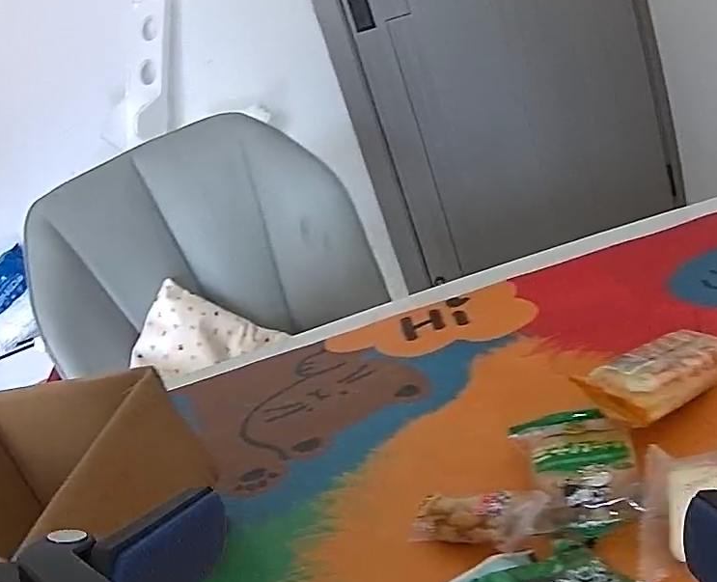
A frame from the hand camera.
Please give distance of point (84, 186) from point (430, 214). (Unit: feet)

3.9 ft

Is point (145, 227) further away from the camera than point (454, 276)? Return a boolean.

False

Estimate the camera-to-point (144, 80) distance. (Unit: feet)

5.9 ft

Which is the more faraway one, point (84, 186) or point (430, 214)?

Point (430, 214)

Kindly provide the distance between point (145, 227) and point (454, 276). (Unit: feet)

4.0 ft

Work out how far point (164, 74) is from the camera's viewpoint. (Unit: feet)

5.9 ft

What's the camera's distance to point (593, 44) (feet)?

6.0 ft

